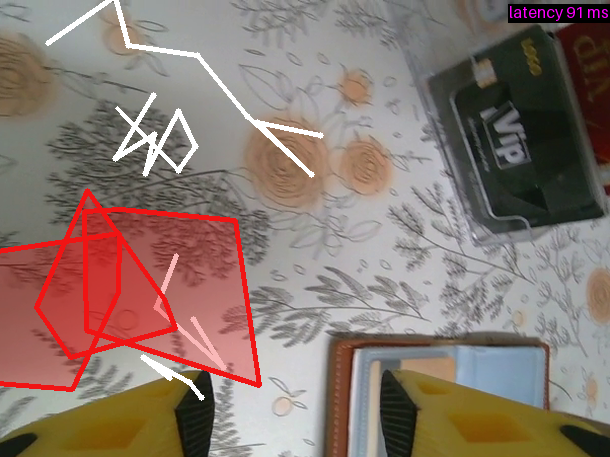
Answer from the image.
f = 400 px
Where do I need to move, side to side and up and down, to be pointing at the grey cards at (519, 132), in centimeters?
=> Move 10.9 cm right and 3.8 cm up to align with the grey cards at (519, 132).
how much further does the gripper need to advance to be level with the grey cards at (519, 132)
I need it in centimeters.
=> 12.6 cm ahead.
